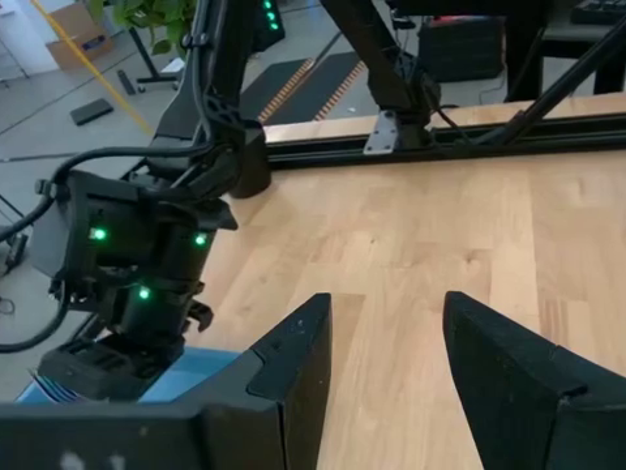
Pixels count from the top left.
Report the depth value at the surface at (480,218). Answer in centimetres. Around 52.9 cm
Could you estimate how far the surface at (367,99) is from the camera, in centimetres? Around 276.6 cm
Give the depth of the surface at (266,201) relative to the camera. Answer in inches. Around 28.0 in
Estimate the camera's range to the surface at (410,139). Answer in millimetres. Around 663 mm
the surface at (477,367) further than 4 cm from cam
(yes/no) Yes
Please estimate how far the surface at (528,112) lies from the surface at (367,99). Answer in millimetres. Around 2310 mm
